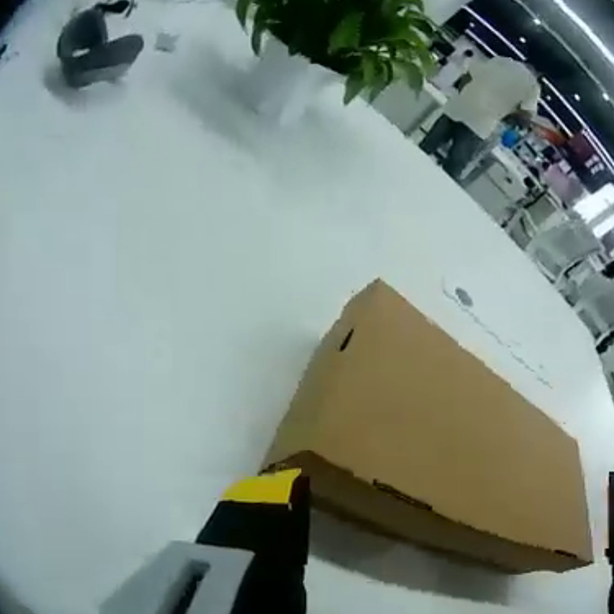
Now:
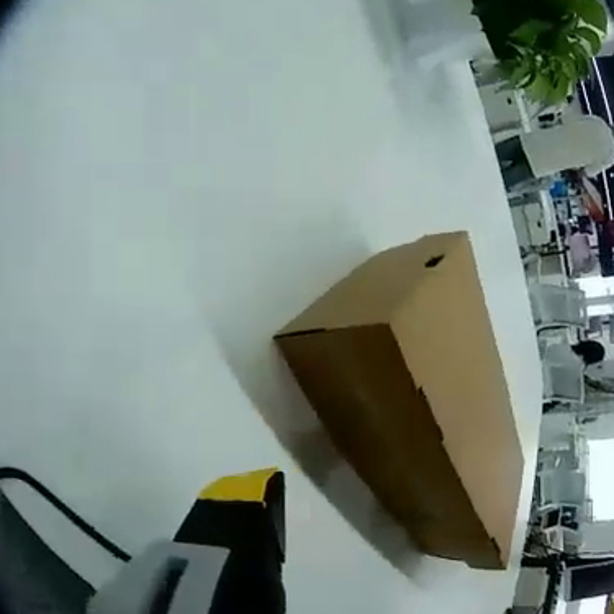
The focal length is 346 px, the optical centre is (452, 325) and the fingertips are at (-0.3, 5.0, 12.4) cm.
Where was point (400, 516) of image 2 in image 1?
[468, 560]
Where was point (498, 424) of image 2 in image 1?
[520, 428]
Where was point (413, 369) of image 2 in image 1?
[358, 471]
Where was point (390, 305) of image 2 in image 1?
[314, 416]
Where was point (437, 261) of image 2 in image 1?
[348, 340]
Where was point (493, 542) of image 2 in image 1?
[561, 552]
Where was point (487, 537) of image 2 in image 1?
[551, 552]
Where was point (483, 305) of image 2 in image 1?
[437, 332]
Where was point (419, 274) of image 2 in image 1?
[337, 362]
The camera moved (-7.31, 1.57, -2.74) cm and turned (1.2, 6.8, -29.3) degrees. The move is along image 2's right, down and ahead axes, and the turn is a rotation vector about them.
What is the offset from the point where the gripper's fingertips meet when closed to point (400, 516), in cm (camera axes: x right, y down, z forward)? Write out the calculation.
In image 1: (468, 560)
Lens distortion: too large to triangulate
Depth ≈ 27.6 cm
Right of the camera ≈ -4.7 cm
Down from the camera ≈ 17.3 cm
From the fingertips = (right, down, depth) - fingertips = (-4.7, 17.3, 27.6) - (-0.3, 5.0, 12.4) = (-4.4, 12.3, 15.2) cm
Between the fingers? no
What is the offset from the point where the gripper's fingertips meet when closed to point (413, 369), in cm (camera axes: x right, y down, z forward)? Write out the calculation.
In image 1: (358, 471)
Lens distortion: too large to triangulate
Depth ≈ 17.4 cm
Right of the camera = (x - centre x) * depth / focal length = (413 - 452) * 17.4 / 346 = -2.0 cm
Down from the camera = (y - centre y) * depth / focal length = (369 - 325) * 17.4 / 346 = 2.2 cm
From the fingertips = (right, down, depth) - fingertips = (-2.0, 2.2, 17.4) - (-0.3, 5.0, 12.4) = (-1.7, -2.8, 5.0) cm
Between the fingers? no
